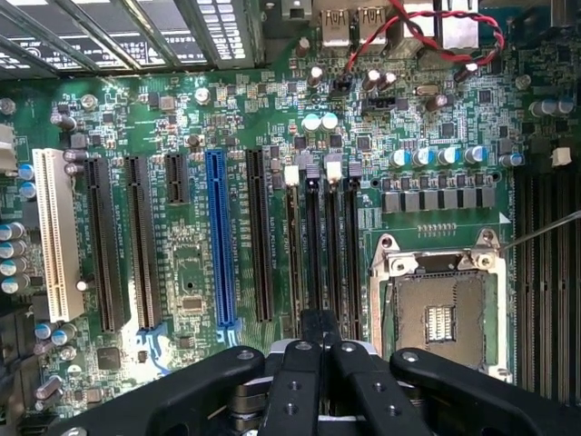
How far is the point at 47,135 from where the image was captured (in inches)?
7.27

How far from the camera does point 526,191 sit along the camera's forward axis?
0.193 meters

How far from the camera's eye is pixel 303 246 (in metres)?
0.192

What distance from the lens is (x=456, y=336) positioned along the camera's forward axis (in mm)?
198

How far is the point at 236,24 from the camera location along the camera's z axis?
0.456 ft

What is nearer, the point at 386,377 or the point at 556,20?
the point at 386,377

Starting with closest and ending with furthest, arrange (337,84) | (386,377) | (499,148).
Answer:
(386,377), (337,84), (499,148)

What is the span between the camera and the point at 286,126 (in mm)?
189

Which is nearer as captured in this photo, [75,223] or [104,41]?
[104,41]

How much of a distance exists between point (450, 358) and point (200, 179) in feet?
0.556

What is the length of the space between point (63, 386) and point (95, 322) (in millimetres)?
40

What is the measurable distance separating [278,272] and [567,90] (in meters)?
0.187

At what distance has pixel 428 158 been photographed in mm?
184

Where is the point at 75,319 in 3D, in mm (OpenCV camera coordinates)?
(-116, 53, 192)

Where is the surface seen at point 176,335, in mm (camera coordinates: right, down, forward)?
(-62, 62, 195)

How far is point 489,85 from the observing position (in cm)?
19.1

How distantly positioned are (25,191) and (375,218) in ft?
0.596

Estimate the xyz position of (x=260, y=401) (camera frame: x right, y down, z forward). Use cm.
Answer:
(-0.8, 5.1, 10.1)

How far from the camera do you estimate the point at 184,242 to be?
192 millimetres

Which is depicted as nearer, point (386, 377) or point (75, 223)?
point (386, 377)

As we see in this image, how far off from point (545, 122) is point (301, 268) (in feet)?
0.510

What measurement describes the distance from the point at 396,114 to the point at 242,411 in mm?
159

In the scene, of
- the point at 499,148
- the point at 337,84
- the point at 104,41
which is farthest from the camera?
the point at 499,148
